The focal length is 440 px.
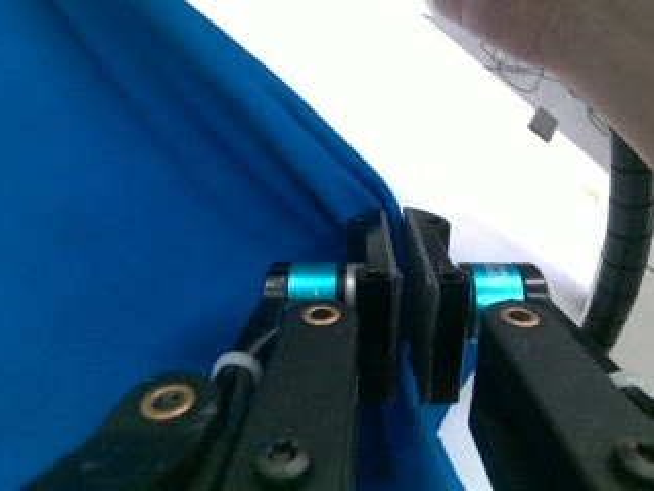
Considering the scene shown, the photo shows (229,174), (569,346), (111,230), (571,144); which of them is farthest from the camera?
(571,144)

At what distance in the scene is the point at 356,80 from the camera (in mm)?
243

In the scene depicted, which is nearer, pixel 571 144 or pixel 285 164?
pixel 285 164

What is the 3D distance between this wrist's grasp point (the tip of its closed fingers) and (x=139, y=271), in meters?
0.079

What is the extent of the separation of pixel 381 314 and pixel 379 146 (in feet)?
0.471

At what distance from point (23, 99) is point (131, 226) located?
0.050 meters

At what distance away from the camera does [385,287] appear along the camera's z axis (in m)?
0.086

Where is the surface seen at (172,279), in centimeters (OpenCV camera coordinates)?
(-4.8, 1.1, 14.2)

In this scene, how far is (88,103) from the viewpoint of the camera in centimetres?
15.2

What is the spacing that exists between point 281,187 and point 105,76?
0.233 ft

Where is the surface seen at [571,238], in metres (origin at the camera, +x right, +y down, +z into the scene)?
(0.136, -0.004, 0.238)

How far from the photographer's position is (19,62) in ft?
0.475

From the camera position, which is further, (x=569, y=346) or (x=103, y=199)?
(x=103, y=199)

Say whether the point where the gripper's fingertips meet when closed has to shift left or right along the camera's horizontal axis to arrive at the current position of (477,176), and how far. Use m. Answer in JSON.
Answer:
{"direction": "right", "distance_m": 0.064}

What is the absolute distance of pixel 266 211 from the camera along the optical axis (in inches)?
6.41

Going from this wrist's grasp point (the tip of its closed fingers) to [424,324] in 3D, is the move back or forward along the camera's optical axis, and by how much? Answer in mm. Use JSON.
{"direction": "back", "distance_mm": 19}

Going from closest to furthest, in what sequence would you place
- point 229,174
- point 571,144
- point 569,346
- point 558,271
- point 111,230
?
point 569,346, point 111,230, point 229,174, point 558,271, point 571,144

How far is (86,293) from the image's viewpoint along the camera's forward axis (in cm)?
12.8

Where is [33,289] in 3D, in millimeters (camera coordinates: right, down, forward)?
(-77, 12, 120)

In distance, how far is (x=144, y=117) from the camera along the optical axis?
0.158m

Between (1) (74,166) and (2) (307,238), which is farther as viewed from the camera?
(2) (307,238)

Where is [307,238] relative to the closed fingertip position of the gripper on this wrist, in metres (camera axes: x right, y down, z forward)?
(-0.024, -0.009, 0.052)

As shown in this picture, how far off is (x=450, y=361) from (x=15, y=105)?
0.145m

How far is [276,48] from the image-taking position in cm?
23.1

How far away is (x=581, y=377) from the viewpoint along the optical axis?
0.059 m

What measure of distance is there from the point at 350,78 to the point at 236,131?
10.8cm

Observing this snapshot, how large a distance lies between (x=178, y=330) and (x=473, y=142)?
19.8 centimetres
